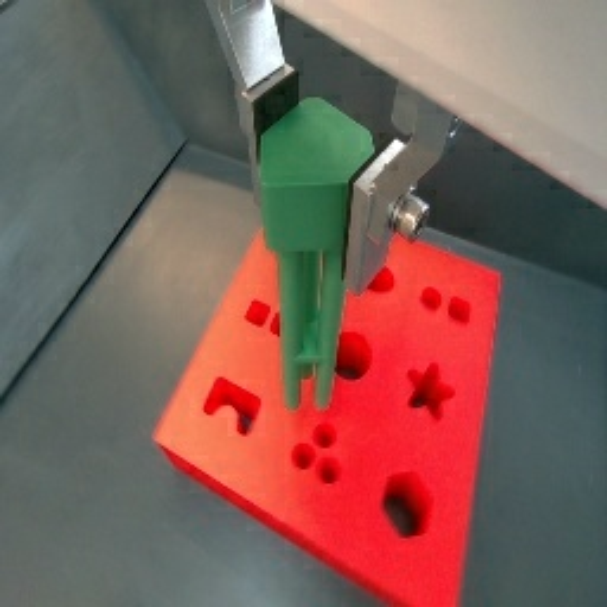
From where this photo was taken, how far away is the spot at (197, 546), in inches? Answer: The depth is 11.6 in.
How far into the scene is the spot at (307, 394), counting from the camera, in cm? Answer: Close to 29.5 cm.
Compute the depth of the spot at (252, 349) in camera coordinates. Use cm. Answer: 31.5 cm, roughly.
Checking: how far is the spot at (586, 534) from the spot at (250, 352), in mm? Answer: 289 mm or so.
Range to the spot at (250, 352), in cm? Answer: The camera is 31.4 cm from the spot at (250, 352).
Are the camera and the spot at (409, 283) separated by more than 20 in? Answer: no
